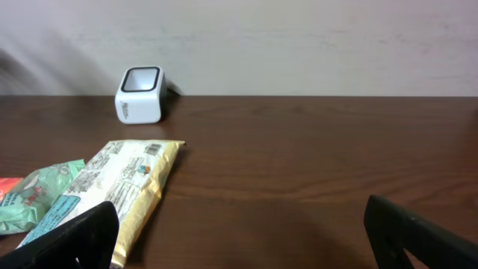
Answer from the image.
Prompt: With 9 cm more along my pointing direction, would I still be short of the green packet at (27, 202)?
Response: Yes.

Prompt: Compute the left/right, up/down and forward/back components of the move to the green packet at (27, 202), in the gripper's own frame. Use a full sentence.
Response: The fingertips will meet the green packet at (27, 202) after a gripper-frame move of 9.4 in left, 4.5 in down and 5.6 in forward.

